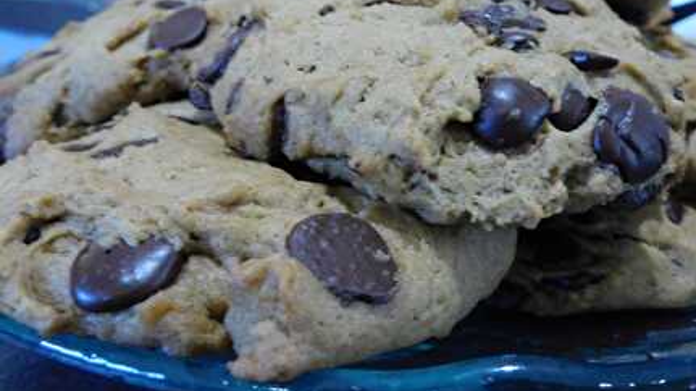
Give the depth of the cookie at (454,92) relative to the camera. Measure in inches. No need to be exact. -> 8
